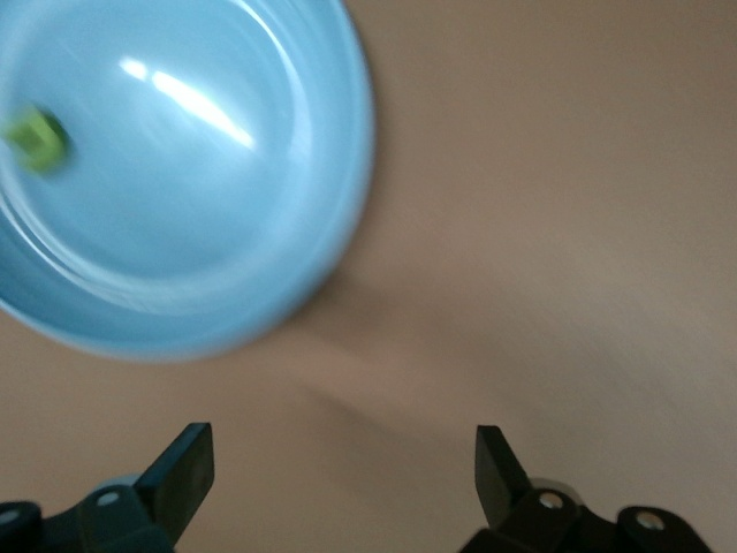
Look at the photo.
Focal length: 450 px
In the direction the gripper is pointing, how far off is the green letter? -> 46 millimetres
how much left or right till im lined up with the green letter -> Left by 141 millimetres
What is the distance that the fingertips are from the blue plate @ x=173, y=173? -> 144 millimetres
